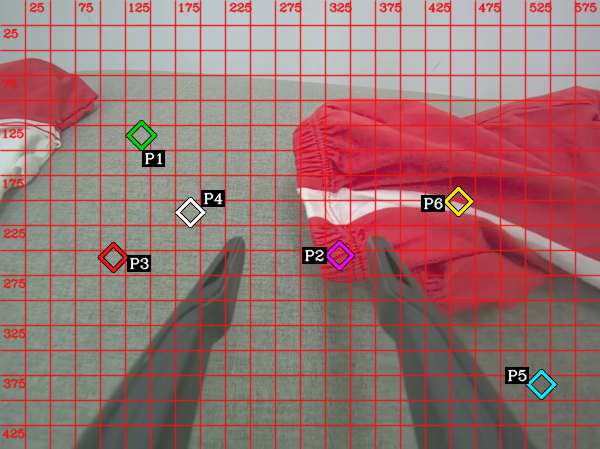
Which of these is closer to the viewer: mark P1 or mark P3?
mark P3
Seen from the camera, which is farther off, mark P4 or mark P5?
mark P4
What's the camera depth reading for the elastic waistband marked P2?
0.134 m
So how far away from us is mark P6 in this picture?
0.154 m
